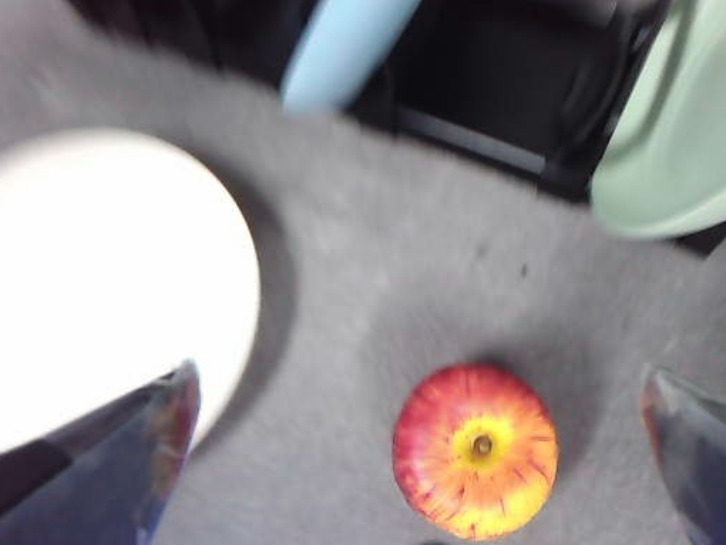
To pick up the apple at pixel (474, 431), how wide is it across? No need to be exact.
~64mm
